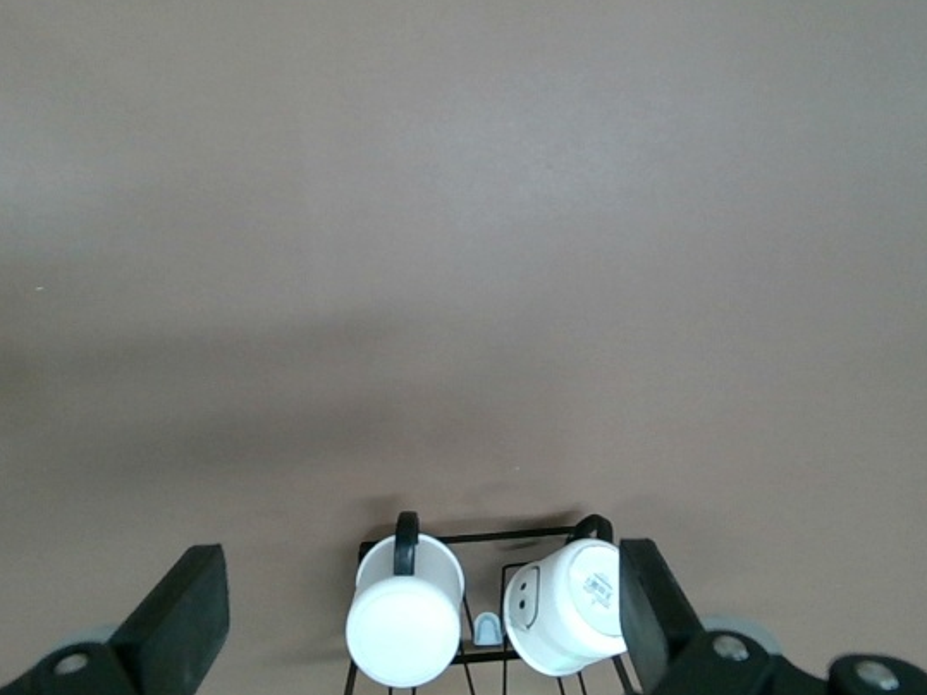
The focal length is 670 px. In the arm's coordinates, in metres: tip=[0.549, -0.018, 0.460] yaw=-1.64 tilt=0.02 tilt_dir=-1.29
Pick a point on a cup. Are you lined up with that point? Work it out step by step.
Cup: at (405, 609)
Going straight down, the gripper lands at: (443, 320)
Gap right in the image ≈ -0.031 m
Gap up in the image ≈ -0.205 m
Image right, in the arm's axes = (cos(yaw), sin(yaw)) = (cos(-1.64), sin(-1.64)) = (-0.069, -0.998)
Image up, in the arm's axes = (-sin(yaw), cos(yaw)) = (0.998, -0.069)
Move = gap right × image right + gap up × image up = -0.031 × (-0.069, -0.998) + (-0.205) × (0.998, -0.069) = (-0.202, 0.045) m
New position = tip + move = (0.549, -0.018) + (-0.202, 0.045) = (0.347, 0.027) m
Length of the move = √((-0.202)² + 0.045²) = 0.207 m
Lined up (within 0.02 m)? 0.207 ≥ 0.02, so no
